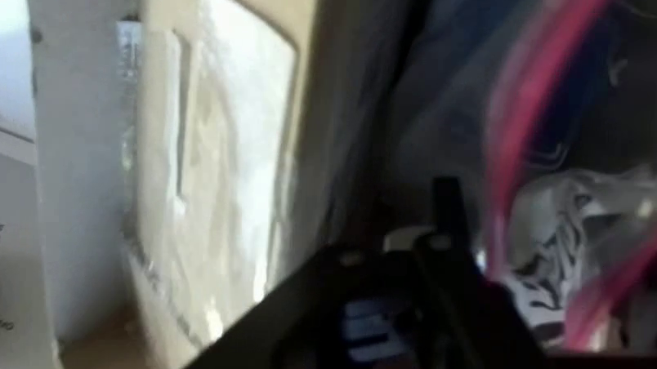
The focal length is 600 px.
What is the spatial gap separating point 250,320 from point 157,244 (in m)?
0.132

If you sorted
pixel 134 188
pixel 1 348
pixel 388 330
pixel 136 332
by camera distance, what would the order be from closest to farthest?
pixel 388 330 → pixel 134 188 → pixel 136 332 → pixel 1 348

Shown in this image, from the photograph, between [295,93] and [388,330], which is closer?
[388,330]

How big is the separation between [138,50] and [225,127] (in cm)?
7.0

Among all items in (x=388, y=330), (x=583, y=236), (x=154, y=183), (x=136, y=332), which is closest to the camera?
(x=388, y=330)

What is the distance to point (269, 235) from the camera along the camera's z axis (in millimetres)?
162

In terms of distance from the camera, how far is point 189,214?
0.197m

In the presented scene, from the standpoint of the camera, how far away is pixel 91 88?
0.219 metres

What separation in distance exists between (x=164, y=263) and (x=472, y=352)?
16.0 cm

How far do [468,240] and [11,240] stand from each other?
353 millimetres

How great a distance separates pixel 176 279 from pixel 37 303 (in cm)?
20.6

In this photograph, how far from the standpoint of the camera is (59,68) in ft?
0.691

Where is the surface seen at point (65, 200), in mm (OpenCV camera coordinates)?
(-95, 5, 235)

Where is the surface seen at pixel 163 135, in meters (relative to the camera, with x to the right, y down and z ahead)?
(-0.054, -0.016, 0.208)

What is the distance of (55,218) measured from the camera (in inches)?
9.30

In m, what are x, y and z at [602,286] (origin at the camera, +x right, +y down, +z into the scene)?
(0.062, 0.023, 0.131)

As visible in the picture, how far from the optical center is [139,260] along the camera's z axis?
0.813 feet

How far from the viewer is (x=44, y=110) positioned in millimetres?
215

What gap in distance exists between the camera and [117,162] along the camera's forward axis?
0.237m

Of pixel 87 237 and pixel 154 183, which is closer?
pixel 154 183

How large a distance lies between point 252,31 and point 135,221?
0.410 ft

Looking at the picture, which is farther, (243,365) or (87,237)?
(87,237)

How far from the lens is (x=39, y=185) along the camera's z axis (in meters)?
0.228
